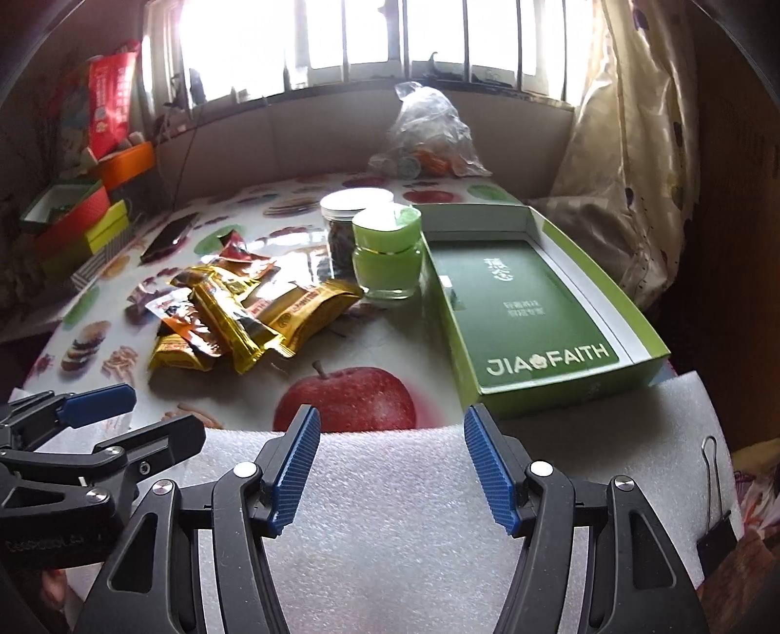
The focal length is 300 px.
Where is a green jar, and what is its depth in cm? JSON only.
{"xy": [388, 238], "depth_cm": 20.4}
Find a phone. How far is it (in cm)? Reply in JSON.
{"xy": [174, 232], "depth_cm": 40.2}
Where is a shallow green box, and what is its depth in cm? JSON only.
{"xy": [540, 331], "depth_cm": 20.3}
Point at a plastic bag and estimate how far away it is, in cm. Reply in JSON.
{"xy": [429, 139], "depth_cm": 47.2}
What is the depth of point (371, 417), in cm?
16.5
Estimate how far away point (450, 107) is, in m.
0.428
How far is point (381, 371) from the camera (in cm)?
18.9
